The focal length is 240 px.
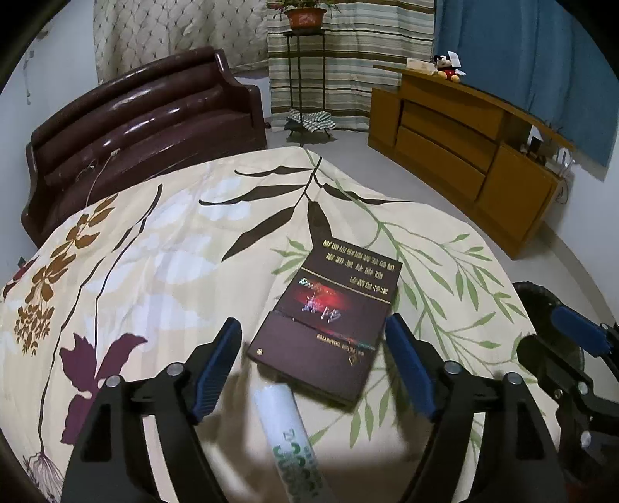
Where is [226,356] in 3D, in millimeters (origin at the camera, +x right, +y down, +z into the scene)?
(-39, 43, 95)

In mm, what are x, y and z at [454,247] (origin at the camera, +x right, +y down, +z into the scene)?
(119, -11, 173)

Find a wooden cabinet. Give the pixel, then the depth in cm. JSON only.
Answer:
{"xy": [464, 155], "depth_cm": 97.8}

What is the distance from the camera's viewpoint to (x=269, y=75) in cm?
165.7

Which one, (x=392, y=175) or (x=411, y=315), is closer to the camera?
(x=411, y=315)

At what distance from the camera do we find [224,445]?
0.290 ft

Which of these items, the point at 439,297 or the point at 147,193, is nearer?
the point at 439,297

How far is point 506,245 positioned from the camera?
3.063 feet

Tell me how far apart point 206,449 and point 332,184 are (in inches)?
10.67

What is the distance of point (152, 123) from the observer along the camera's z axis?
1270 mm

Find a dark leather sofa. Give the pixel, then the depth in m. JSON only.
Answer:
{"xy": [135, 128], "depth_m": 1.200}

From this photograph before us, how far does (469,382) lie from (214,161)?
1.288 feet

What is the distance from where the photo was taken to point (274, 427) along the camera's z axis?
91 millimetres

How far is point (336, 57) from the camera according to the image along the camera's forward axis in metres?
1.425

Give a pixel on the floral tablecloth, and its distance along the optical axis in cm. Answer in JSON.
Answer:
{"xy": [155, 252], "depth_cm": 18.1}

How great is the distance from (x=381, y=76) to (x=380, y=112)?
0.497 metres

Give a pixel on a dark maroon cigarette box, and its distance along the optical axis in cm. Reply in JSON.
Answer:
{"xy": [329, 321], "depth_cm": 11.4}

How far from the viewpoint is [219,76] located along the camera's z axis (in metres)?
1.440

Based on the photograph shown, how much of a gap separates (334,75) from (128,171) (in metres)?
1.710

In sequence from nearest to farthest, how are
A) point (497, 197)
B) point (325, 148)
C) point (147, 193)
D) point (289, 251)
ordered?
1. point (289, 251)
2. point (147, 193)
3. point (497, 197)
4. point (325, 148)

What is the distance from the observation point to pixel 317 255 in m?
0.141
